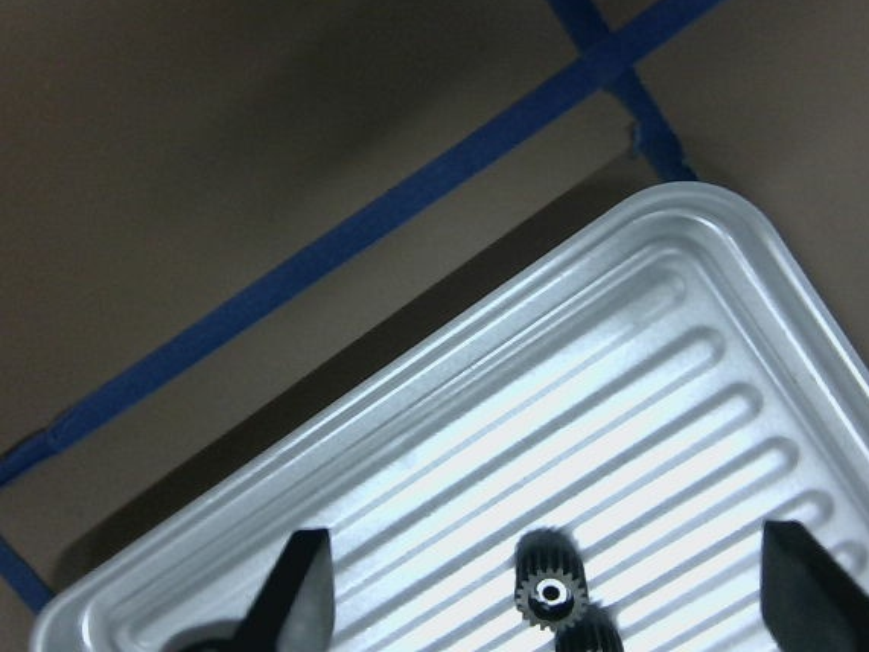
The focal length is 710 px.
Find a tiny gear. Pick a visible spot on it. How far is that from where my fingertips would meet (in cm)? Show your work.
Where the fingertips would meet: pixel (542, 541), depth ≈ 16.0 cm
Tiny gear: pixel (550, 587), depth ≈ 21.5 cm
Ahead = object depth - fingertip depth = 21.5 - 16.0 = 5.5 cm
Right of the fingertips ≈ 0.6 cm
Down from the fingertips ≈ 3.4 cm
Total distance = √(ahead² + right² + down²) = √(5.5² + 0.6² + 3.4²) = 6.5 cm
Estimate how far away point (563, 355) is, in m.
0.209
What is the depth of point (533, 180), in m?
0.202
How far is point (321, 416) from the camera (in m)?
0.207
